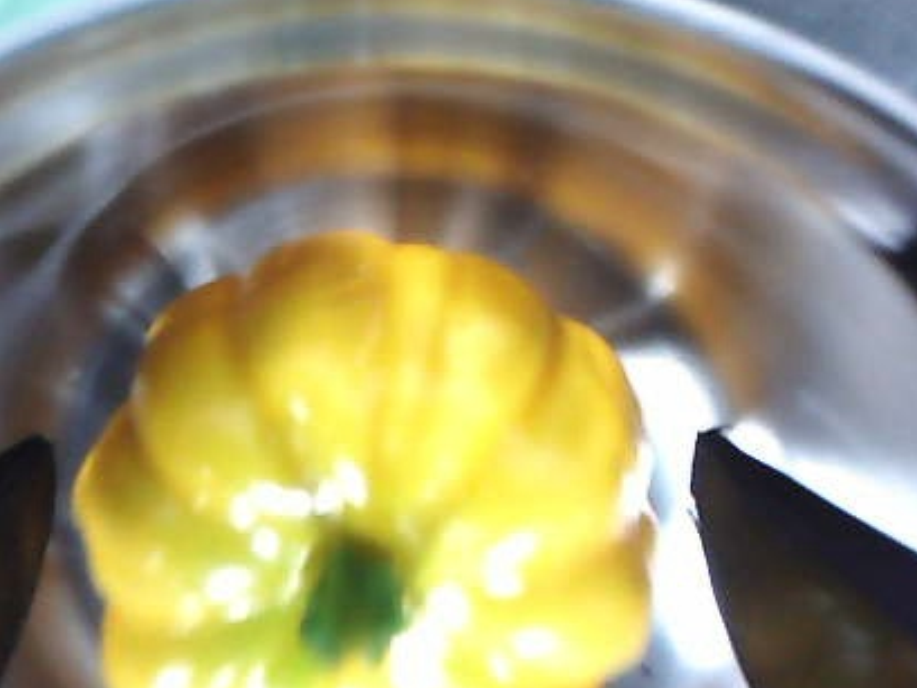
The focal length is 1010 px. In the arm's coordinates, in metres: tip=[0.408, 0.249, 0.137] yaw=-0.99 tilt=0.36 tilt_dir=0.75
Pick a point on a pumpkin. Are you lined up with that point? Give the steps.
Pumpkin: at (368, 509)
Going straight down, the gripper lands at: (380, 468)
Error right in the picture: about -0.001 m
Error up in the picture: about -0.002 m
Picture right, in the arm's axes = (cos(yaw), sin(yaw)) = (cos(-0.99), sin(-0.99)) = (0.549, -0.836)
Picture up, in the arm's axes = (-sin(yaw), cos(yaw)) = (0.836, 0.549)
Move = error right * picture right + error up * picture up = -0.001 * (0.549, -0.836) + (-0.002) * (0.836, 0.549) = (-0.002, 0.000) m
Goal = tip + move = (0.408, 0.249) + (-0.002, 0.000) = (0.406, 0.249) m
Length of the move = sqrt((-0.002)^2 + 0.000^2) = 0.002 m
Lined up (within 0.02 m)? 0.002 < 0.02, so yes
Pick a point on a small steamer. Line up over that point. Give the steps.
Small steamer: at (377, 48)
Going straight down, the gripper lands at: (380, 468)
Error right in the picture: about 0.000 m
Error up in the picture: about 0.046 m
Picture right, in the arm's axes = (cos(yaw), sin(yaw)) = (cos(-0.99), sin(-0.99)) = (0.549, -0.836)
Picture up, in the arm's axes = (-sin(yaw), cos(yaw)) = (0.836, 0.549)
Move = error right * picture right + error up * picture up = 0.000 * (0.549, -0.836) + 0.046 * (0.836, 0.549) = (0.038, 0.025) m
Goal = tip + move = (0.408, 0.249) + (0.038, 0.025) = (0.446, 0.274) m
Length of the move = sqrt(0.038^2 + 0.025^2) = 0.045 m
Lined up before moving (within 0.02 m)? 0.045 >= 0.02, so no
